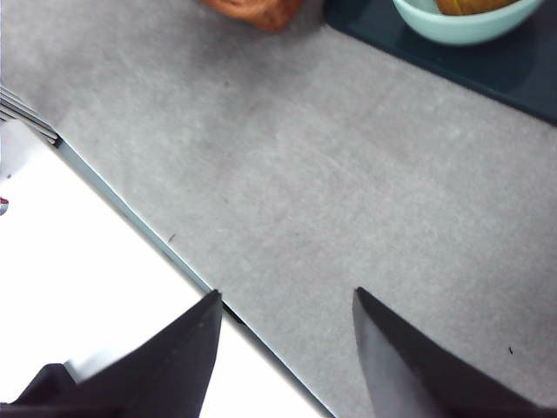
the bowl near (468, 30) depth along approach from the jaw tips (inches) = 7.6
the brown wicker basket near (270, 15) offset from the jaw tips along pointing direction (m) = 0.287
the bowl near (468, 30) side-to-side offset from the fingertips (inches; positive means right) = +4.9
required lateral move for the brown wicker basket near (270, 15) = left
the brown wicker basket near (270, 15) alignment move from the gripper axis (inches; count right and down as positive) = (-0.6, -4.1)
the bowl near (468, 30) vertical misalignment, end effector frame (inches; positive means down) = -3.5
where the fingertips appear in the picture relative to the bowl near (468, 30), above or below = below
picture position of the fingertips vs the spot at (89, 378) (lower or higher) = higher
